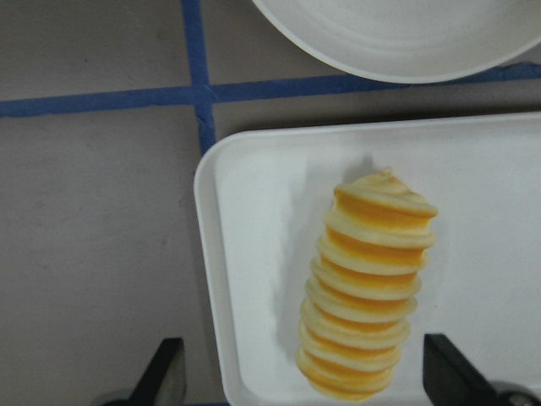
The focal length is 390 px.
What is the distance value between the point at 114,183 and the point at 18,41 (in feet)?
0.299

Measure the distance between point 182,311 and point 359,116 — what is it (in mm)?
178

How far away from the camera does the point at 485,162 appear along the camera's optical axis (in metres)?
0.232

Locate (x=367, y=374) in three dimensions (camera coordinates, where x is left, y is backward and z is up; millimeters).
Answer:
(-58, -239, -104)

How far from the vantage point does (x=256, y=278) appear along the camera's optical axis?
265mm

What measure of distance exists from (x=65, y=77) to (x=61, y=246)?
11.0 centimetres

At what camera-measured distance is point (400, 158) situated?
0.761ft

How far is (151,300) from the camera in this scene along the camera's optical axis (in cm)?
27.5

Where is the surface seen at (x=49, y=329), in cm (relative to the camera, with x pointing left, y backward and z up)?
(16.3, -28.6, -9.2)

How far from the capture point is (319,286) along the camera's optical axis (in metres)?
0.233

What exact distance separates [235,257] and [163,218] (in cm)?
5.3

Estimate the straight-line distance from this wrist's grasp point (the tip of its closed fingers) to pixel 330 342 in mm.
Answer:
83

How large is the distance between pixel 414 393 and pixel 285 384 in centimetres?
9.9

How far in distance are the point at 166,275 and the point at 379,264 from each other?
0.466 feet

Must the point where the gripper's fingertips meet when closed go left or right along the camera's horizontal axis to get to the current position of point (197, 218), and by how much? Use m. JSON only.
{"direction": "left", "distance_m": 0.059}

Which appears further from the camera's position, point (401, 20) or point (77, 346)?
point (77, 346)

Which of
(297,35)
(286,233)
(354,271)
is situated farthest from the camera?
(286,233)

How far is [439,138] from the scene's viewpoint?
0.744 ft

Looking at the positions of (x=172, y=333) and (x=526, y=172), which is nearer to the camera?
(x=526, y=172)

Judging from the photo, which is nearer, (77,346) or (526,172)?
(526,172)

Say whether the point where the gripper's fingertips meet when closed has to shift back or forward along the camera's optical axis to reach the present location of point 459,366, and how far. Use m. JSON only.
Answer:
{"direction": "back", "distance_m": 0.041}

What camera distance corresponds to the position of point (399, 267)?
211mm

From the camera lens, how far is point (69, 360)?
0.974 feet

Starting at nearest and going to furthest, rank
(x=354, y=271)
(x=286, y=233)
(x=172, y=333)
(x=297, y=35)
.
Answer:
(x=297, y=35), (x=354, y=271), (x=286, y=233), (x=172, y=333)

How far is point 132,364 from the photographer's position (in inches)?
11.71

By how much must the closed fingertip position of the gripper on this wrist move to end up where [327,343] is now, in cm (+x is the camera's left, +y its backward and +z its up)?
(-2.2, -7.7, -2.7)

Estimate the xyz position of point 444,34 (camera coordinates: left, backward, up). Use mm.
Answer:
(-88, -200, 86)
